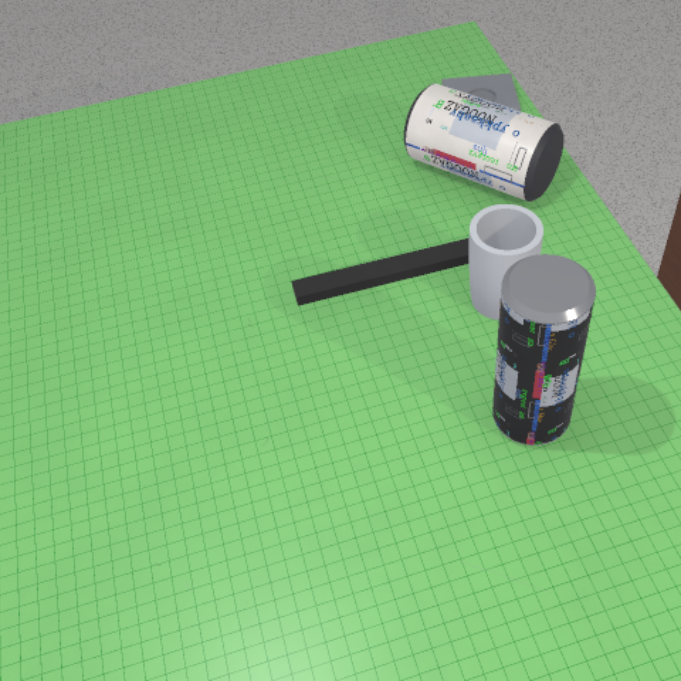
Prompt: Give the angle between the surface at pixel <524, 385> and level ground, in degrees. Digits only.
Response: 90

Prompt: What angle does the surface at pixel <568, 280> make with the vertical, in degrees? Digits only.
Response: 90

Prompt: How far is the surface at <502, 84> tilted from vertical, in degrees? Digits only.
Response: 90

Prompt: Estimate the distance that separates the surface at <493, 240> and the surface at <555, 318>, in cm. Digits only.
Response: 17.9

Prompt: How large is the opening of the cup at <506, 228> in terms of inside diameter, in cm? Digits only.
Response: 4.2

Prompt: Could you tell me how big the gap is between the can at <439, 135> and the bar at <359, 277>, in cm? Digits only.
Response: 2.8

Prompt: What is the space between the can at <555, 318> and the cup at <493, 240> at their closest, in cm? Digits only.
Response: 5.7

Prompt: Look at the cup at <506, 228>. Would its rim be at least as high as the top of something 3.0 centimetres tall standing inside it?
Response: Yes

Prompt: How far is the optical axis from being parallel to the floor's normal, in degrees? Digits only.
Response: 39

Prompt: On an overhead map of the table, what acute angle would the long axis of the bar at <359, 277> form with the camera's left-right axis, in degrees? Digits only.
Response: 14

